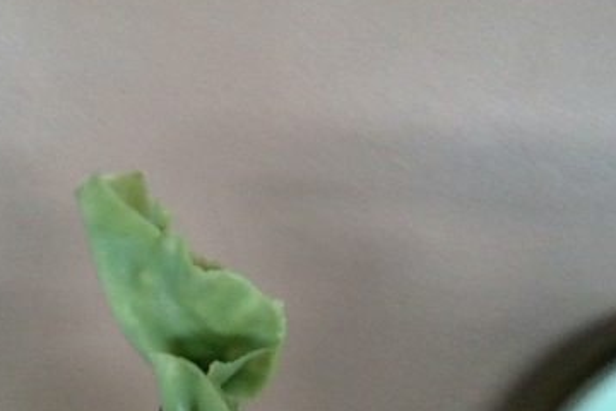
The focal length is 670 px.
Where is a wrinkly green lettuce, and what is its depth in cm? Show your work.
Pixel: (197, 321)
Edge pixels: (131, 174), (242, 399)
Span in the image = √((242 - 131)² + (399 - 174)²) = 251 px
Actual span ≈ 5.4 cm
Distance = focal length · actual span / span in the image = 670 · 5.4 / 251 = 14.4 cm
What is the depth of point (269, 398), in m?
0.270
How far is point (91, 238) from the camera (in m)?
0.145
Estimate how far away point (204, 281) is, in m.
0.137
